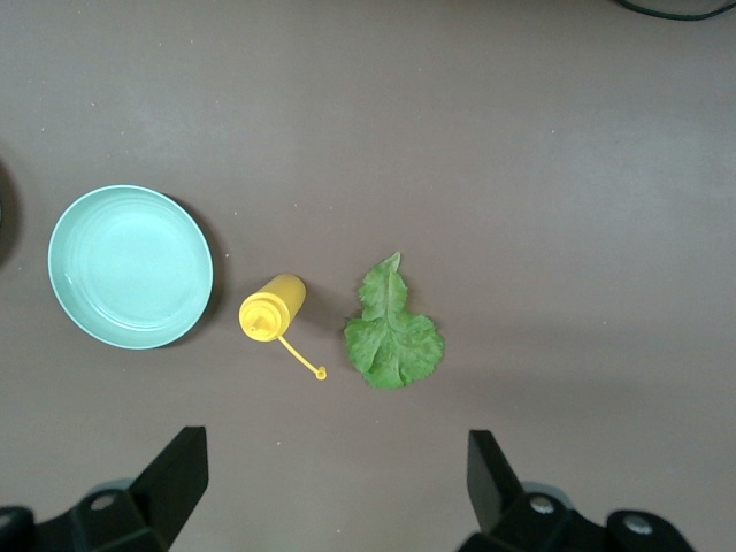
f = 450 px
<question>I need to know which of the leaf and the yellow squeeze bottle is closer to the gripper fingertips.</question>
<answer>The yellow squeeze bottle</answer>
